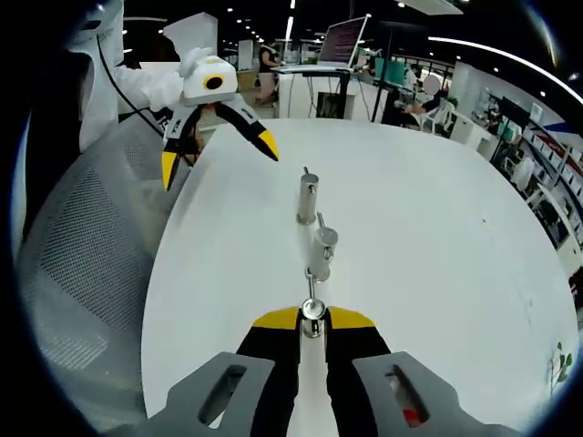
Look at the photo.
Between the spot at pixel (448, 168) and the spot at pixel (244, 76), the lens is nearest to the spot at pixel (448, 168).
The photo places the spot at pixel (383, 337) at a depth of 15.3 centimetres.
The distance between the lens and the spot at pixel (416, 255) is 22.1 centimetres.
